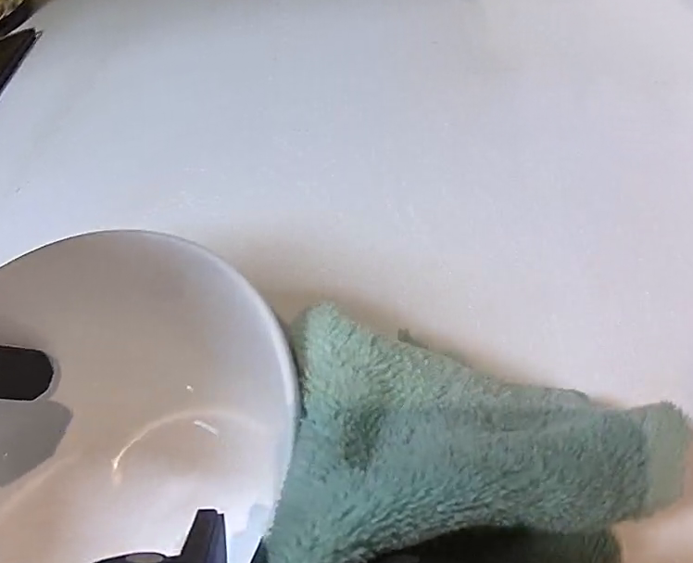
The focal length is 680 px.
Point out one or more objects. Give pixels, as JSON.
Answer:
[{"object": "green terry cloth", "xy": [438, 452]}]

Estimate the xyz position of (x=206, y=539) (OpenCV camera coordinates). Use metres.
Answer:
(-0.024, 0.043, 0.110)

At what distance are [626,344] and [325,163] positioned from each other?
0.164 meters

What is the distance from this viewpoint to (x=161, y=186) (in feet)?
1.147

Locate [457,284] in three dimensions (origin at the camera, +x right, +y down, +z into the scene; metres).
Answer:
(0.044, 0.001, 0.274)

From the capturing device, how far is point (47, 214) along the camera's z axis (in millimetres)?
360

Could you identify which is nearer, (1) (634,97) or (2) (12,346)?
(2) (12,346)

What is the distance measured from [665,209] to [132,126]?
0.291m

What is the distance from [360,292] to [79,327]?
0.116m

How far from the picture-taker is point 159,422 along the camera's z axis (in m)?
0.223

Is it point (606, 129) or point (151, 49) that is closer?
point (606, 129)

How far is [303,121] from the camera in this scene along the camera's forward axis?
355 mm

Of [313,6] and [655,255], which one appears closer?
[655,255]

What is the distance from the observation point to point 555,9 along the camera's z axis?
0.375 m

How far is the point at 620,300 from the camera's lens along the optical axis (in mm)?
254

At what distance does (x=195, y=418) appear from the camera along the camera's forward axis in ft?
0.725

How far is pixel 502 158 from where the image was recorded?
1.020 ft

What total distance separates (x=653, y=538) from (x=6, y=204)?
1.232 ft
